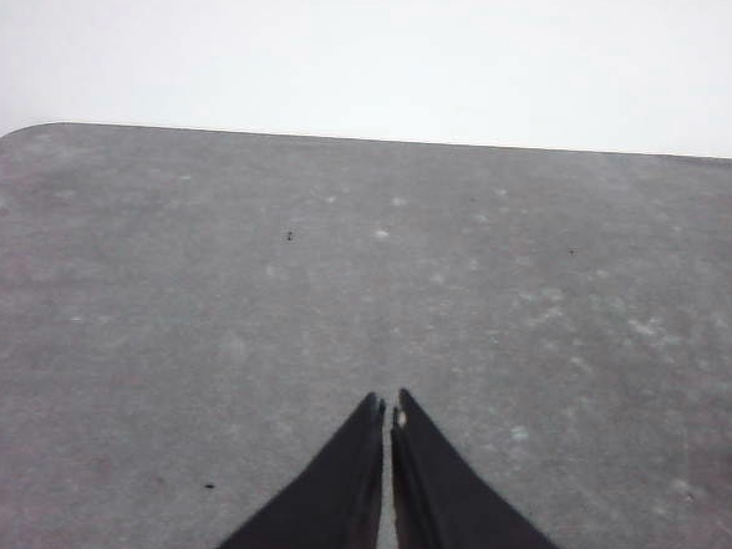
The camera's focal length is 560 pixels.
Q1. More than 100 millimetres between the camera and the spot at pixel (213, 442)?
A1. yes

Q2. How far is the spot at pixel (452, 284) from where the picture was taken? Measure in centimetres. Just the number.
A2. 42.0

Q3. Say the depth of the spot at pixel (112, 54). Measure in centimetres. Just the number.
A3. 66.9

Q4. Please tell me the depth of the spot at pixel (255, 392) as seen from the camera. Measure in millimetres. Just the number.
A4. 310

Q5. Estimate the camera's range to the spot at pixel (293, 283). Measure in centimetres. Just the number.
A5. 41.0

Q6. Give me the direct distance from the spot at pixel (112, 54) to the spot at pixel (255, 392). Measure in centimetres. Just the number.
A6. 53.4

